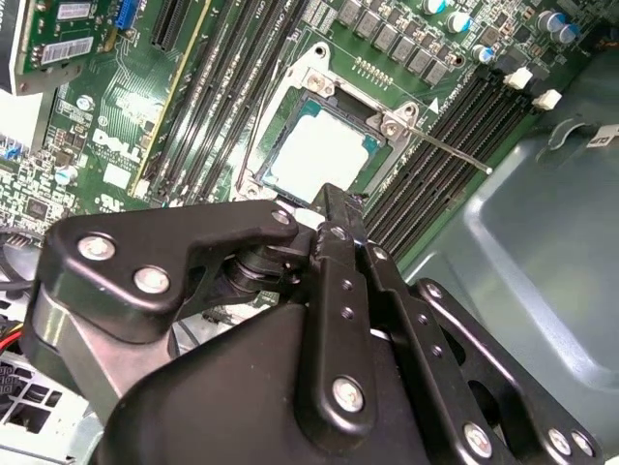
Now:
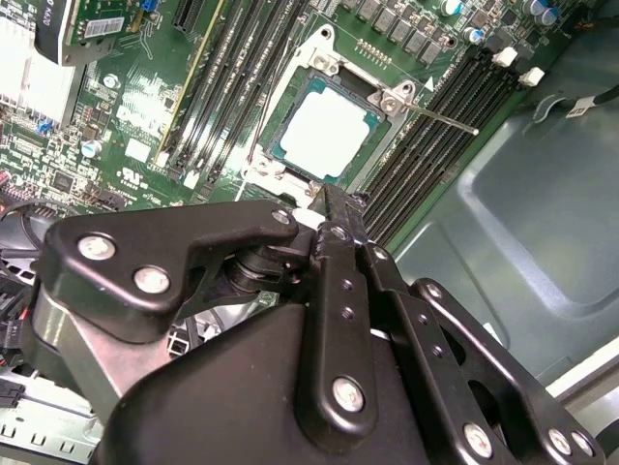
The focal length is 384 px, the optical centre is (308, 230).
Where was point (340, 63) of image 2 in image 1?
[336, 84]
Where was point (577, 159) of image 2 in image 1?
[601, 195]
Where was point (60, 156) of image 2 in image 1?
[33, 182]
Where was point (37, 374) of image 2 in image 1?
[9, 416]
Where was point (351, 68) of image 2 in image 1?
[348, 89]
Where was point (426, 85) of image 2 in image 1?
[430, 107]
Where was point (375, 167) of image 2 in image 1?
[375, 193]
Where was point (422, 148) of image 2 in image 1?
[426, 174]
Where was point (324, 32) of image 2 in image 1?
[318, 50]
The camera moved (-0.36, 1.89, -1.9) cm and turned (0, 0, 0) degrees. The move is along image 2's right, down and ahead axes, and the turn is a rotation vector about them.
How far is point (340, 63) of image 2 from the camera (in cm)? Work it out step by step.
Match in image 1: (336, 84)
Lens distortion: small
With the camera's turn undone = (336, 84) rotated by (0, 0, 0) degrees = (336, 84)
Parallax in y = 84 - 63 = 21 px
Pixels from centre = 84 - 230 = -146 px
Depth = (focal length * move down - pixels from centre * move ahead) / parallax = (384 * 1.89 - (-146) * (-1.9)) / 21 = (725.76 - 277.4) / 21 = 448.36 / 21 = 21.4 cm
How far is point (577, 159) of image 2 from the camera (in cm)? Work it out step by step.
Match in image 1: (601, 195)
Lens distortion: small
With the camera's turn undone = (601, 195) rotated by (0, 0, 0) degrees = (601, 195)
Parallax in y = 195 - 159 = 36 px
Pixels from centre = 195 - 230 = -35 px
Depth = (focal length * move down - pixels from centre * move ahead) / parallax = (384 * 1.89 - (-35) * (-1.9)) / 36 = (725.76 - 66.5) / 36 = 659.26 / 36 = 18.3 cm
